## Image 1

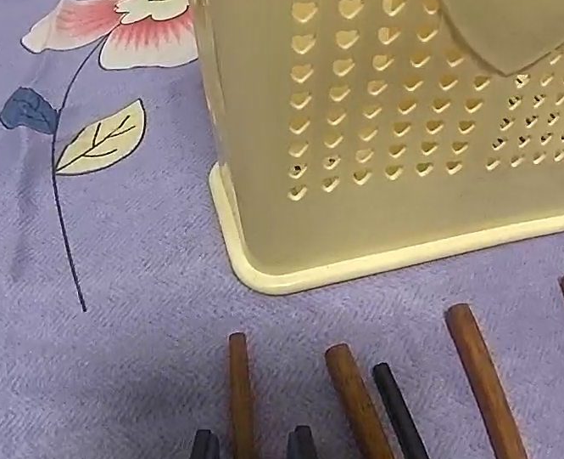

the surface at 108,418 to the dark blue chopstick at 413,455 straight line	8.0 centimetres
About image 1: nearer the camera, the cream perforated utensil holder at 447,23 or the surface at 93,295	The cream perforated utensil holder at 447,23
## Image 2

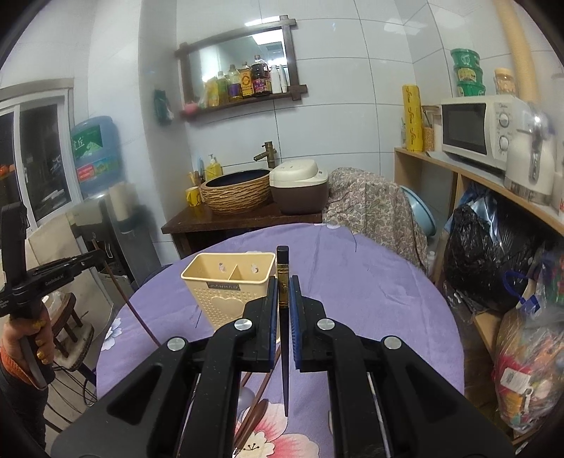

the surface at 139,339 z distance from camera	36.2 centimetres
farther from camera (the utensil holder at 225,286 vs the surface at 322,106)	The surface at 322,106
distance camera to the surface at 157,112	87.1 centimetres
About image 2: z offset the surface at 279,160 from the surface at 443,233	36.3 centimetres
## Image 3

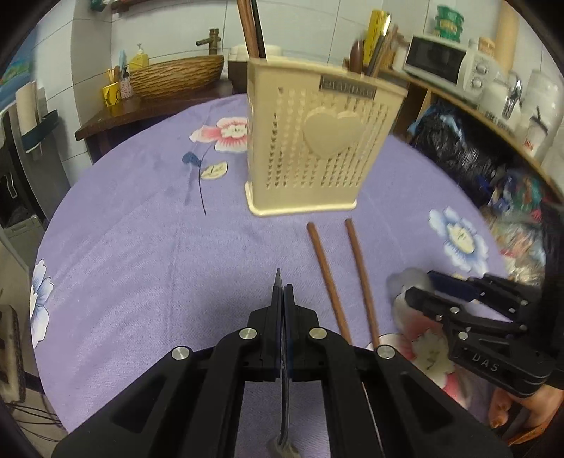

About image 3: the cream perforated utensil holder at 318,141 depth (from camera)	17.0 centimetres
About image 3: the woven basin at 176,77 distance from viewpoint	49.3 centimetres
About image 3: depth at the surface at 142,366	11.3 centimetres
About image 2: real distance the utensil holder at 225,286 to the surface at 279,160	105.3 centimetres
